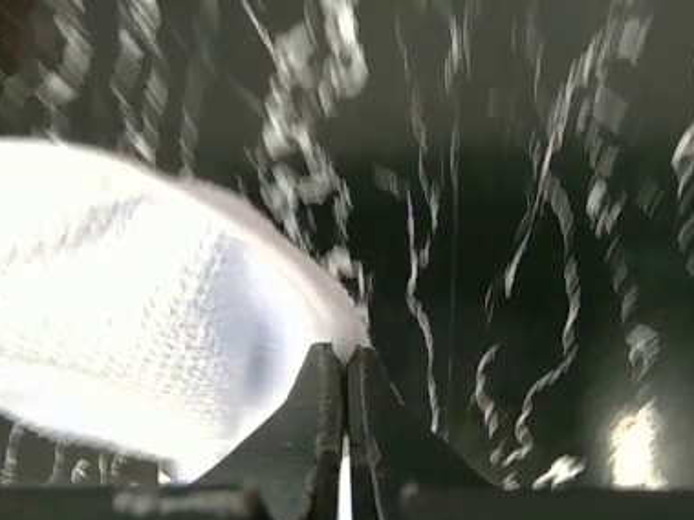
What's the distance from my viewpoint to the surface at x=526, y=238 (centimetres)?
Approximately 35.5 centimetres.
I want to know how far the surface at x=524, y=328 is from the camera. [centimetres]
About 35.0 centimetres from the camera.
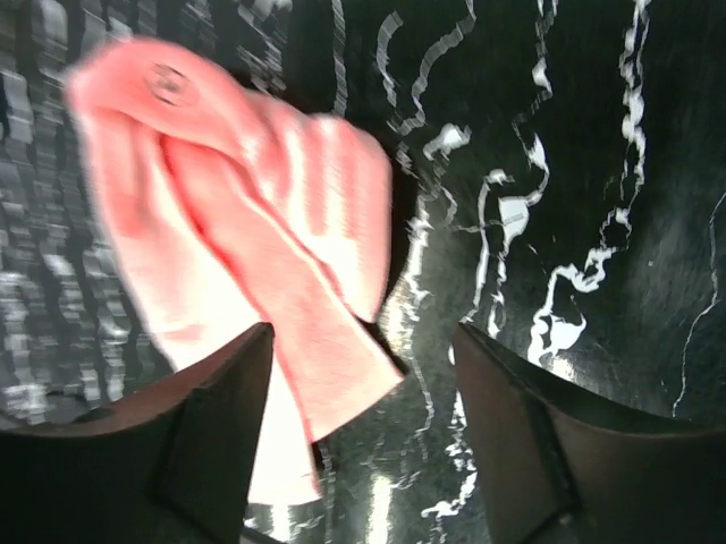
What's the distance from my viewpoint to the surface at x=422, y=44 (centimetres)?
Approximately 21.4 centimetres.
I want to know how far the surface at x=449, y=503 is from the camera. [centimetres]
About 25.9 centimetres from the camera.
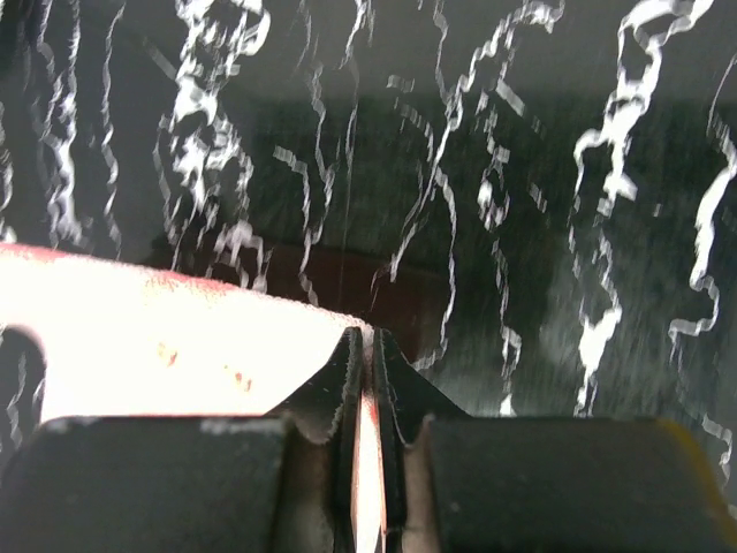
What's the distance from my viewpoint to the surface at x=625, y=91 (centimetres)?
Approximately 19.2 centimetres.
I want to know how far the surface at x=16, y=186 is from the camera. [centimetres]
About 29.9 centimetres from the camera.
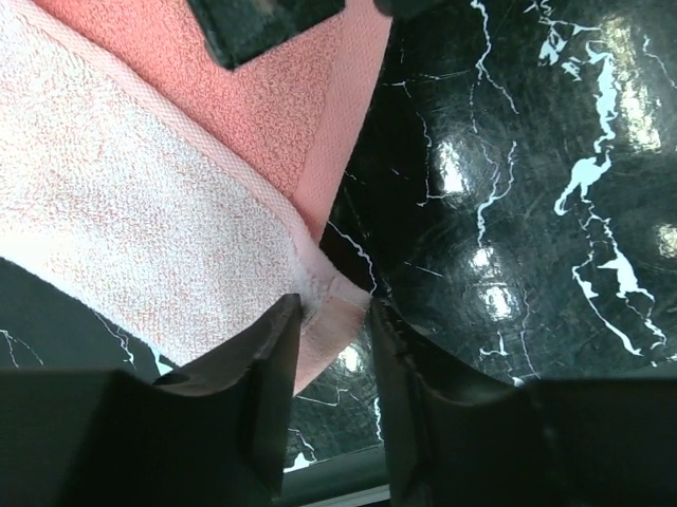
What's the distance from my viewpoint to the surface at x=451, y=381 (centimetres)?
Approximately 7.8 centimetres.
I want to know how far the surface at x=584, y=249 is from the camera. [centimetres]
About 14.3 centimetres from the camera.
